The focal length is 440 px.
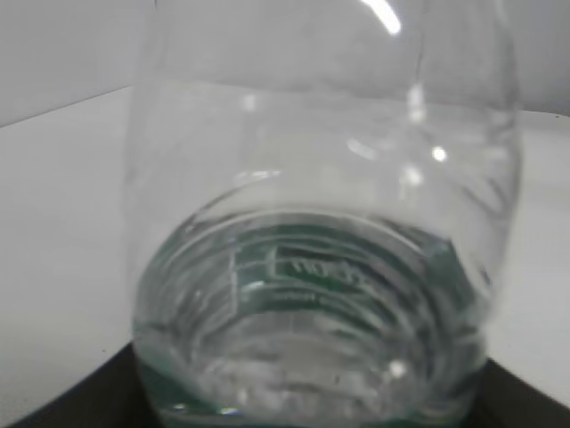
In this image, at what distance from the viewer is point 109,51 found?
531 mm

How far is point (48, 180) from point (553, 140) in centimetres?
46.1

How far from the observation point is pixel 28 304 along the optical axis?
198mm

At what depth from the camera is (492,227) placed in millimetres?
281

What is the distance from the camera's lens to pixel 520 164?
37.7 centimetres

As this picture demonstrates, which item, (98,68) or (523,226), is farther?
(98,68)

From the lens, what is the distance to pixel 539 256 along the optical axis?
258mm

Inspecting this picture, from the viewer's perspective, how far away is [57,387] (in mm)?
162

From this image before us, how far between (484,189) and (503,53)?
10.35 inches

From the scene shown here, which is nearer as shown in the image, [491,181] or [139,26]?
[491,181]

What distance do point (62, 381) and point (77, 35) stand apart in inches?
16.97

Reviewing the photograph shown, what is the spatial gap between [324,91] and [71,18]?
282 millimetres

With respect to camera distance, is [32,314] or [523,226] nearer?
[32,314]

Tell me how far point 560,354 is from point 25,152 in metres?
0.38

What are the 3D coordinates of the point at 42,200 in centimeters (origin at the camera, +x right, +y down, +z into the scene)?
(-15.6, 0.1, 28.5)

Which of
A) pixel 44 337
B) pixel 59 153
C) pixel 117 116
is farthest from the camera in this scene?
pixel 117 116

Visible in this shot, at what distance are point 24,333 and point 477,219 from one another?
25.9cm

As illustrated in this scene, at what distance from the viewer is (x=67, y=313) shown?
0.637ft

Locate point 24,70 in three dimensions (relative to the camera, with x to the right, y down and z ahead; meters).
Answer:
(-0.256, -0.126, 0.435)

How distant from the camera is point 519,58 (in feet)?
1.69

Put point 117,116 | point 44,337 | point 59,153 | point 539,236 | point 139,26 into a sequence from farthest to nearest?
point 139,26, point 117,116, point 59,153, point 539,236, point 44,337

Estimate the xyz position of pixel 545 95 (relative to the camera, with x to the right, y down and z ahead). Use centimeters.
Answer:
(31.1, -12.3, 52.8)

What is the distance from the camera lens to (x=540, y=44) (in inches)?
19.71
